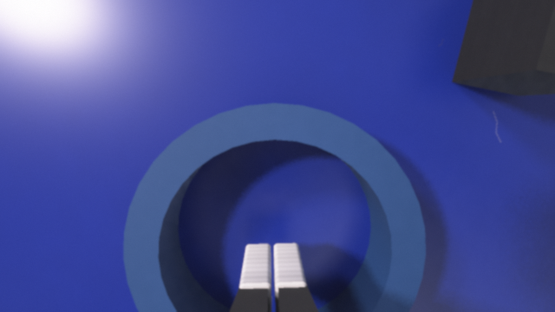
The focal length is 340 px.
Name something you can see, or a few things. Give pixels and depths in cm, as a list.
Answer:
- block [509, 47]: 10.0 cm

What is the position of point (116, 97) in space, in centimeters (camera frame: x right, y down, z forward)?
(-6.0, -2.2, 12.8)

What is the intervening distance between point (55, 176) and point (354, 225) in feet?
0.384

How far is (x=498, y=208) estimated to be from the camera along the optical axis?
0.136 m

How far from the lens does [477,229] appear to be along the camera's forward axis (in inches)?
5.41

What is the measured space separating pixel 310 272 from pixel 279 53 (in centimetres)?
8.6

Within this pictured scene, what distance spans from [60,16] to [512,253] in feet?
0.639

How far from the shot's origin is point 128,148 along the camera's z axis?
130 mm

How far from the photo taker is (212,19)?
0.409 feet

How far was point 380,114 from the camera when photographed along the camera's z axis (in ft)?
0.428

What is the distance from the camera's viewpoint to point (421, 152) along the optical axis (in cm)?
13.3

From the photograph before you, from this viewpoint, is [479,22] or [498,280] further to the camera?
[498,280]

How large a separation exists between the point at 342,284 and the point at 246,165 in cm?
6.2

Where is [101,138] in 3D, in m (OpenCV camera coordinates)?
(-0.066, -0.007, 0.130)

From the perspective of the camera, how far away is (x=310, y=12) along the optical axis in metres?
0.125

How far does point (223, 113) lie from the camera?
10.6 cm
